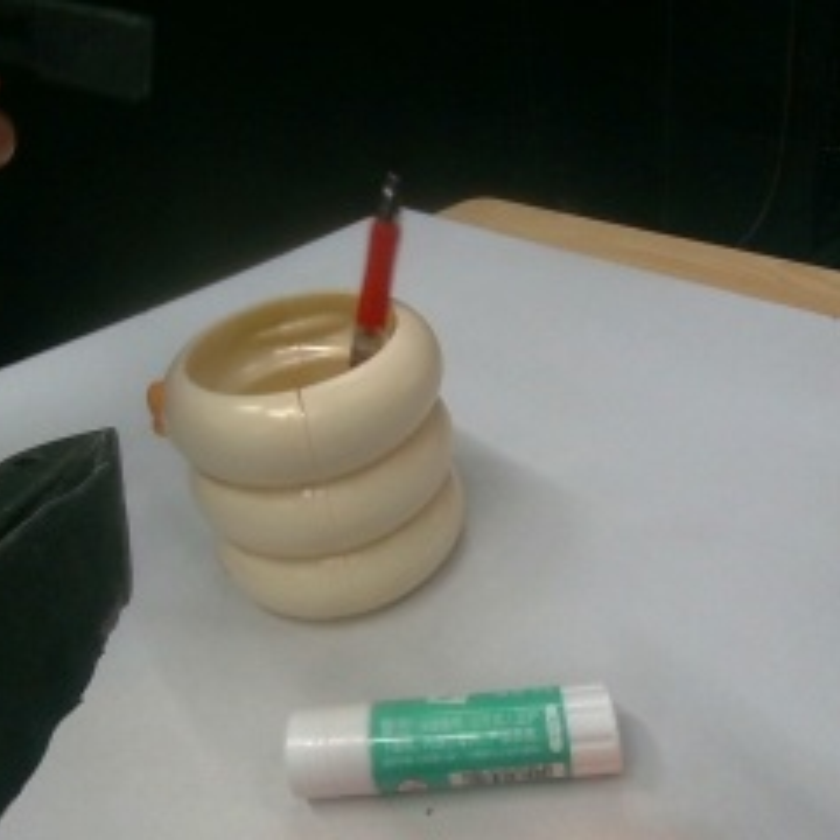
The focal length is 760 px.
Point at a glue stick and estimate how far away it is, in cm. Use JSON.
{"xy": [530, 733], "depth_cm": 21.3}
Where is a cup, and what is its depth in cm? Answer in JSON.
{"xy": [309, 435], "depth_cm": 23.9}
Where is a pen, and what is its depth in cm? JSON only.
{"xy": [376, 292], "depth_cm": 27.4}
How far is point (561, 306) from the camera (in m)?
0.478
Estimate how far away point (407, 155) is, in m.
1.311
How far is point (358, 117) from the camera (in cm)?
121.9
